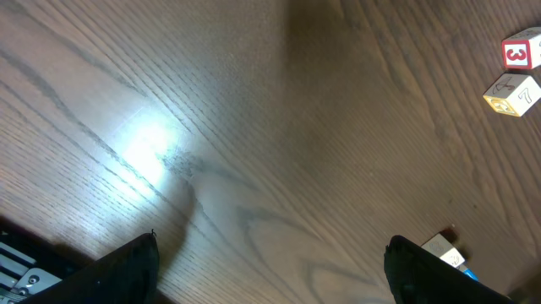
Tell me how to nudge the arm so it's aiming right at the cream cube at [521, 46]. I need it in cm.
24.3 to the right, 4.8 up
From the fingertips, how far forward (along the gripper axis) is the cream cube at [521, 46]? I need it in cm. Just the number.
21.4
